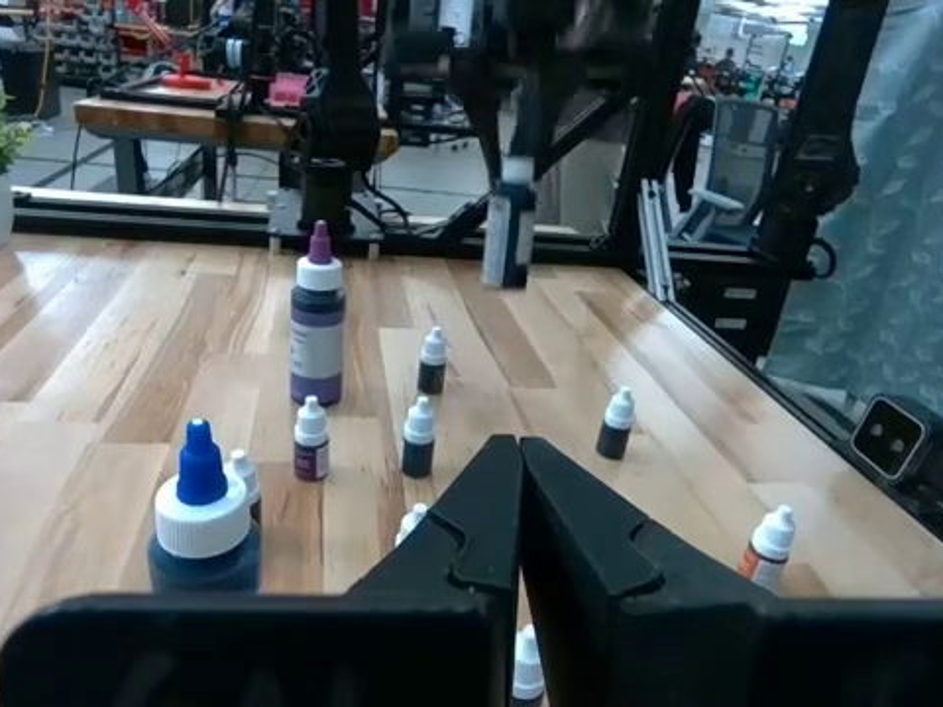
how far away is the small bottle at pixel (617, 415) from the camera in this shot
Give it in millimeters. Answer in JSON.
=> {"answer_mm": 405}
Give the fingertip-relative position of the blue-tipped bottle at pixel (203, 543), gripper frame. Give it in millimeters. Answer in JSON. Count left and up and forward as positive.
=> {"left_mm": 90, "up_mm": -61, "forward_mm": 63}
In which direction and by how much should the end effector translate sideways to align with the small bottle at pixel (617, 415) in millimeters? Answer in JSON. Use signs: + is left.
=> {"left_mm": -84}
